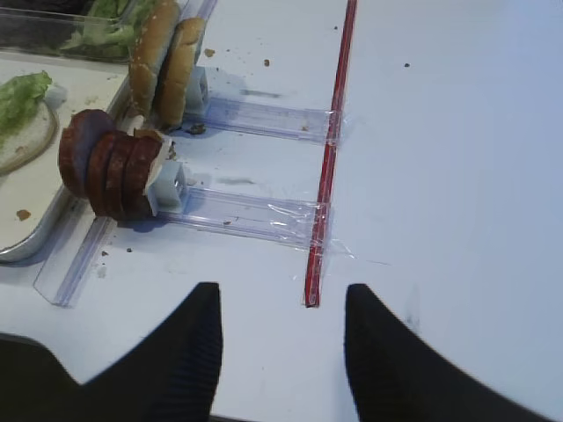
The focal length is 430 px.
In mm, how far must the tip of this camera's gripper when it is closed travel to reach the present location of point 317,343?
179

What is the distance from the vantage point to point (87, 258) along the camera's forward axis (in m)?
0.32

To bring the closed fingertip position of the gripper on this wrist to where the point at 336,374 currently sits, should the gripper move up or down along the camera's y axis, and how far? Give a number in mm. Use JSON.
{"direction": "down", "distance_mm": 79}

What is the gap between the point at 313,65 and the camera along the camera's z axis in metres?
0.45

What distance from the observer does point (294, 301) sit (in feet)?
0.99

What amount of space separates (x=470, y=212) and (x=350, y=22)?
27.3 centimetres

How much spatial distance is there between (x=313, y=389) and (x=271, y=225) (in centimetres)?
12.3

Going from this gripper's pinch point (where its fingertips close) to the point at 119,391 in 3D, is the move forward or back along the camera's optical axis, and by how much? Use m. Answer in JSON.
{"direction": "back", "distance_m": 0.050}

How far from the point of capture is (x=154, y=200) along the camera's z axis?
1.028 feet

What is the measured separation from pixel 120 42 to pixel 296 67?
0.17 m

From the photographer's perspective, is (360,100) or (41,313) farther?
(360,100)

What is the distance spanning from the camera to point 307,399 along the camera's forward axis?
0.871 feet

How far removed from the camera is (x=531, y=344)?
0.952ft

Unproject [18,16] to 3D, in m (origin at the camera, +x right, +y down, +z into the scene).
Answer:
(-0.258, -0.176, 0.419)

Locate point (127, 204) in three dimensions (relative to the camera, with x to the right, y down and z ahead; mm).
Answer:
(-109, 5, 299)

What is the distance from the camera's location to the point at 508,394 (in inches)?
10.67

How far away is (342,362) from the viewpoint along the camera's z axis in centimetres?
27.9

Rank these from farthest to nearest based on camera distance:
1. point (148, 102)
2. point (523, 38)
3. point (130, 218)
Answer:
point (523, 38) → point (148, 102) → point (130, 218)

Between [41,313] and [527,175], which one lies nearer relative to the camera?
[41,313]

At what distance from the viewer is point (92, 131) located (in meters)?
0.29

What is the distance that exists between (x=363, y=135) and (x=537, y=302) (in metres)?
0.19

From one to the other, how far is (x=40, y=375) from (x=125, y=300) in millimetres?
65

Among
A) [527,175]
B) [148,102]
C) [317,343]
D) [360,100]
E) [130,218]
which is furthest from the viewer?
[360,100]

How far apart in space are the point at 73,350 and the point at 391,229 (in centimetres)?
23.9

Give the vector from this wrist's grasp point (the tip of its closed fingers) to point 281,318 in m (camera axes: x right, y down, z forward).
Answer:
(-0.001, 0.050, 0.175)

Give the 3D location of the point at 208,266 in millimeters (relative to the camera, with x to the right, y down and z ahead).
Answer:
(-56, 51, 315)

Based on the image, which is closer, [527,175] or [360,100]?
[527,175]
